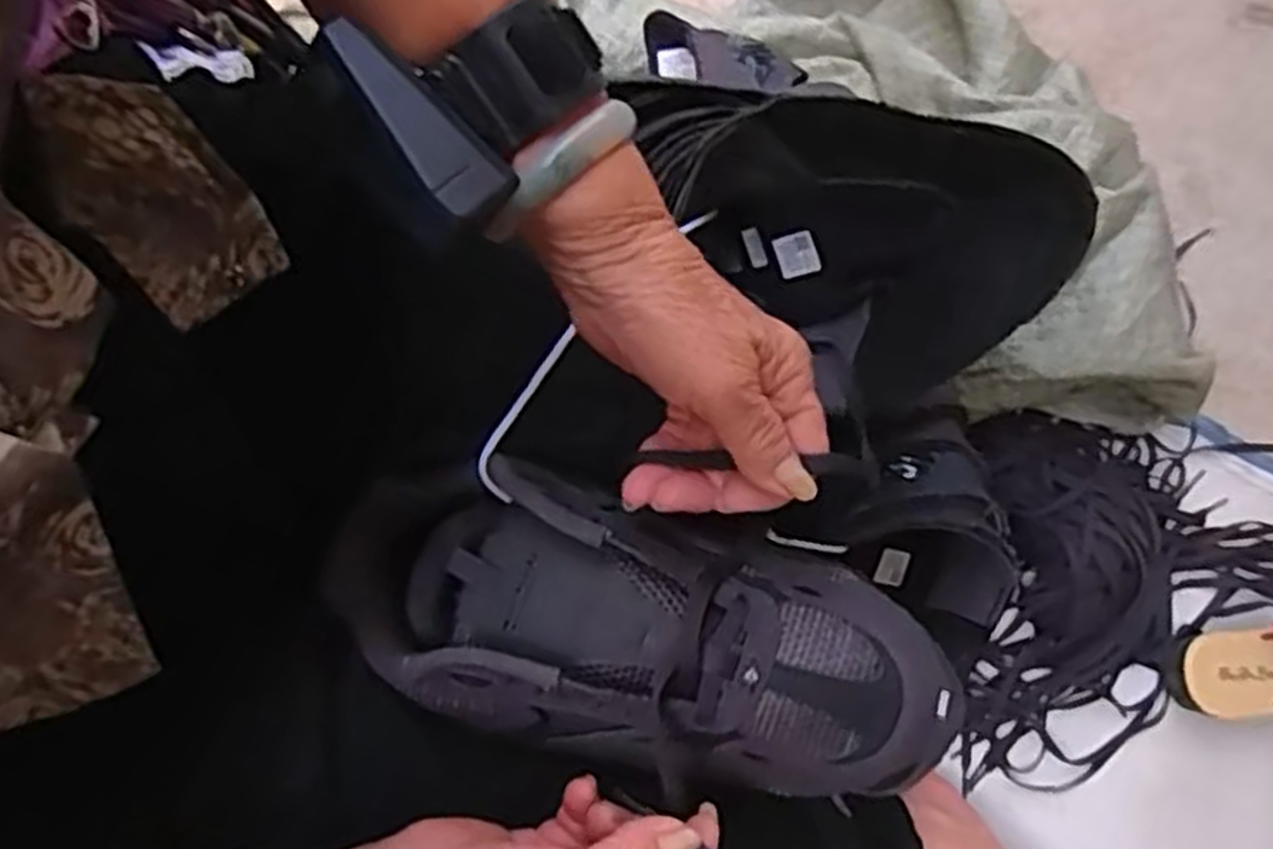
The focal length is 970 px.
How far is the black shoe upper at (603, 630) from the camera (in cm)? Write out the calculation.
Edge pixels: (346, 521), (944, 754)
Physical size: about 26.7 cm
Apparent size = sqrt((944 - 346)^2 + (754 - 521)^2) = 642 px
Depth = focal length * physical size / apparent size = 970 * 26.7 / 642 = 40.3 cm
